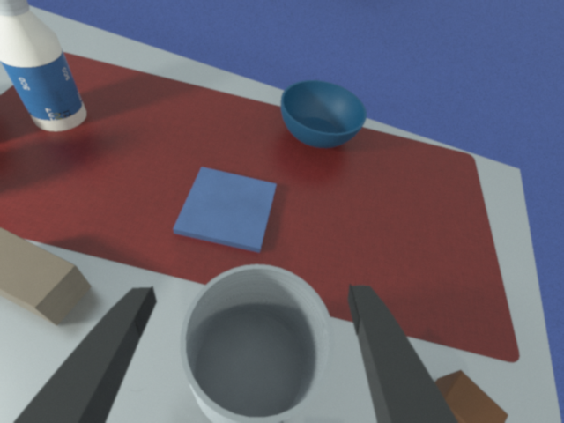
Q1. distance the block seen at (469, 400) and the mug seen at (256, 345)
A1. 0.159 m.

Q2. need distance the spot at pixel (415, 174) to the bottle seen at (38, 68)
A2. 0.430 m.

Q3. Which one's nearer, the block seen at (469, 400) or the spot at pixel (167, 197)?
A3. The block seen at (469, 400).

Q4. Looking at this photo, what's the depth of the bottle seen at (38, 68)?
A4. 0.323 m.

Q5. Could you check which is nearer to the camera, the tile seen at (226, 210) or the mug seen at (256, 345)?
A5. The mug.

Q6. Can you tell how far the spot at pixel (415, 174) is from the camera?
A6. 0.425 m.

